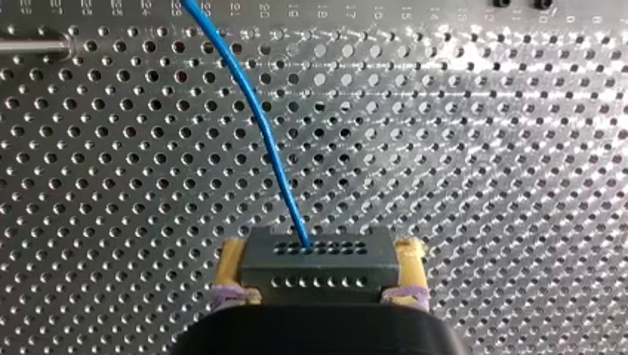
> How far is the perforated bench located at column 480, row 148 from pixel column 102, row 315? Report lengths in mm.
330 mm.
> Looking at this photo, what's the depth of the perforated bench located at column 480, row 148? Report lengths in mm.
339 mm.
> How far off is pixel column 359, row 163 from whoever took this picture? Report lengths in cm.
34.1 cm.
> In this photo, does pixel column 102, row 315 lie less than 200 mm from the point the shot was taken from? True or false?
False.
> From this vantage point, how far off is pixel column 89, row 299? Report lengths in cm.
35.8 cm.
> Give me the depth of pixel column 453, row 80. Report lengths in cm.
32.4 cm.
